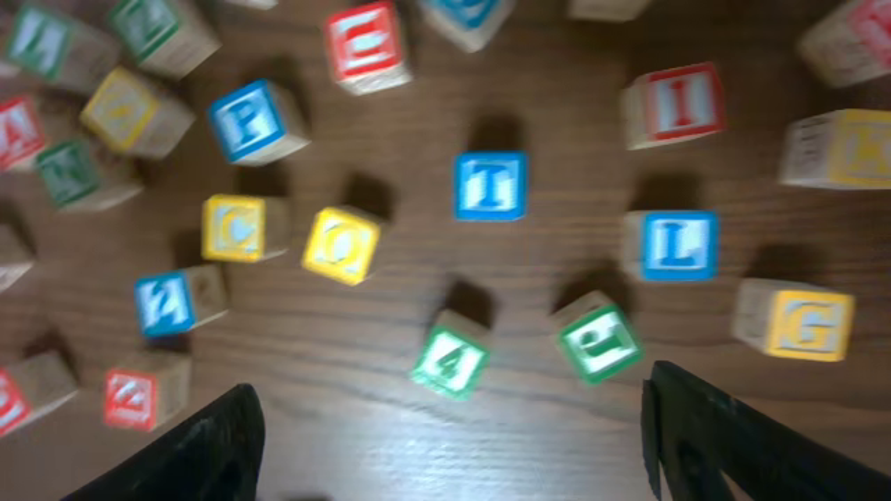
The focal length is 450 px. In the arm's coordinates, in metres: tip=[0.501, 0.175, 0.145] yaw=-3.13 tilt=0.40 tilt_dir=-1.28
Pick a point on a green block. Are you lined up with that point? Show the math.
Green block: pixel (599, 343)
Going straight down, the gripper lands at: (474, 300)
Gap right in the picture ~ 0.059 m
Gap up in the picture ~ -0.014 m
Picture right, in the arm's axes = (cos(yaw), sin(yaw)) = (cos(-3.13), sin(-3.13)) = (-1.000, -0.012)
Picture up, in the arm's axes = (-sin(yaw), cos(yaw)) = (0.012, -1.000)
Move = gap right * picture right + gap up * picture up = 0.059 * (-1.000, -0.012) + (-0.014) * (0.012, -1.000) = (-0.059, 0.013) m
New position = tip + move = (0.501, 0.175) + (-0.059, 0.013) = (0.442, 0.188) m
Distance to move = sqrt((-0.059)**2 + 0.013**2) = 0.060 m
Lined up (within 0.02 m)? 0.060 >= 0.02, so no
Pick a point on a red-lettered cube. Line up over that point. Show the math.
Red-lettered cube: pixel (364, 34)
Going straight down, the gripper lands at: (474, 300)
Gap right in the picture ~ -0.050 m
Gap up in the picture ~ 0.128 m
Picture right, in the arm's axes = (cos(yaw), sin(yaw)) = (cos(-3.13), sin(-3.13)) = (-1.000, -0.012)
Picture up, in the arm's axes = (-sin(yaw), cos(yaw)) = (0.012, -1.000)
Move = gap right * picture right + gap up * picture up = -0.050 * (-1.000, -0.012) + 0.128 * (0.012, -1.000) = (0.052, -0.127) m
New position = tip + move = (0.501, 0.175) + (0.052, -0.127) = (0.553, 0.048) m
Distance to move = sqrt(0.052**2 + (-0.127)**2) = 0.137 m
Already lined up (within 0.02 m)? 0.137 >= 0.02, so no
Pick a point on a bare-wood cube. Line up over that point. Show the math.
Bare-wood cube: pixel (146, 382)
Going straight down, the gripper lands at: (474, 300)
Gap right in the picture ~ -0.173 m
Gap up in the picture ~ -0.043 m
Picture right, in the arm's axes = (cos(yaw), sin(yaw)) = (cos(-3.13), sin(-3.13)) = (-1.000, -0.012)
Picture up, in the arm's axes = (-sin(yaw), cos(yaw)) = (0.012, -1.000)
Move = gap right * picture right + gap up * picture up = -0.173 * (-1.000, -0.012) + (-0.043) * (0.012, -1.000) = (0.172, 0.045) m
New position = tip + move = (0.501, 0.175) + (0.172, 0.045) = (0.673, 0.220) m
Distance to move = sqrt(0.172**2 + 0.045**2) = 0.178 m
Already lined up (within 0.02 m)? 0.178 >= 0.02, so no
